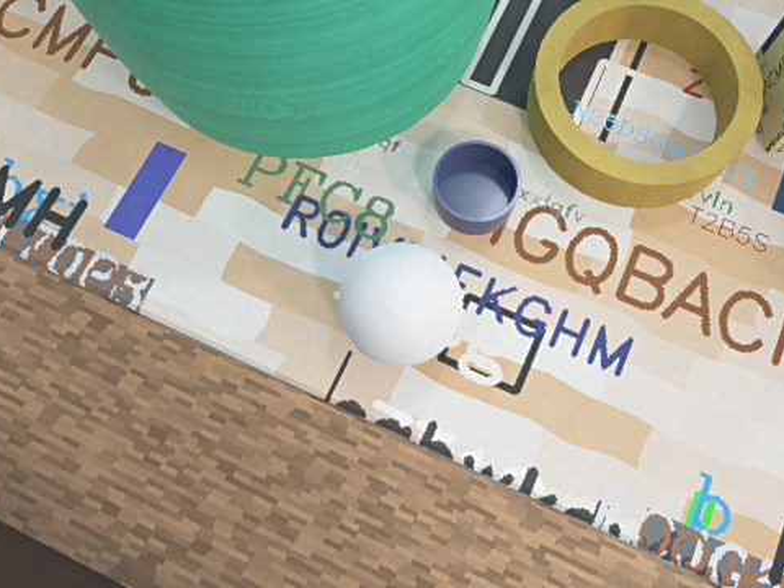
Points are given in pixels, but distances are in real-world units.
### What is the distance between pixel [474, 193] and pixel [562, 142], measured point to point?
4.3 cm

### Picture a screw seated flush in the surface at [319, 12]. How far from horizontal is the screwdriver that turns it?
0°

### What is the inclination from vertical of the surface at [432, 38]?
2°

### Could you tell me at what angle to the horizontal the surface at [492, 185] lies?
0°

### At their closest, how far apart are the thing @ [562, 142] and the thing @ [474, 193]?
1.8 cm

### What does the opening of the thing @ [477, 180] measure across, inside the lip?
3.4 cm

